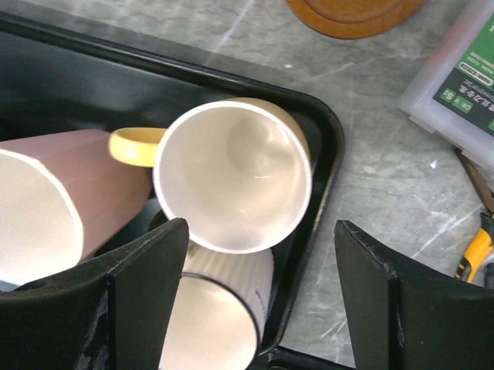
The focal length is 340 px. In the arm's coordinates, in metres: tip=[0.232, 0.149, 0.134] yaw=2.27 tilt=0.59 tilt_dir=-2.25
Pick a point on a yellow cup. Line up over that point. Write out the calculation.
Yellow cup: at (132, 140)
Going straight down, the gripper lands at: (284, 168)
Error right in the image ≈ -0.075 m
Error up in the image ≈ 0.032 m
Image right, in the arm's axes = (cos(yaw), sin(yaw)) = (cos(2.27), sin(2.27)) = (-0.644, 0.765)
Image up, in the arm's axes = (-sin(yaw), cos(yaw)) = (-0.765, -0.644)
Move = error right * image right + error up * image up = -0.075 * (-0.644, 0.765) + 0.032 * (-0.765, -0.644) = (0.024, -0.078) m
New position = tip + move = (0.232, 0.149) + (0.024, -0.078) = (0.256, 0.071) m
Length of the move = sqrt(0.024^2 + (-0.078)^2) = 0.082 m
Lined up before the move (within 0.02 m)? 0.082 >= 0.02, so no
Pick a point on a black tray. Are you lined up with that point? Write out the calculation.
Black tray: at (32, 75)
Going straight down, the gripper lands at: (284, 168)
Error right in the image ≈ -0.208 m
Error up in the image ≈ 0.069 m
Image right, in the arm's axes = (cos(yaw), sin(yaw)) = (cos(2.27), sin(2.27)) = (-0.644, 0.765)
Image up, in the arm's axes = (-sin(yaw), cos(yaw)) = (-0.765, -0.644)
Move = error right * image right + error up * image up = -0.208 * (-0.644, 0.765) + 0.069 * (-0.765, -0.644) = (0.081, -0.204) m
New position = tip + move = (0.232, 0.149) + (0.081, -0.204) = (0.313, -0.055) m
Length of the move = sqrt(0.081^2 + (-0.204)^2) = 0.219 m
Lined up (within 0.02 m)? 0.219 >= 0.02, so no
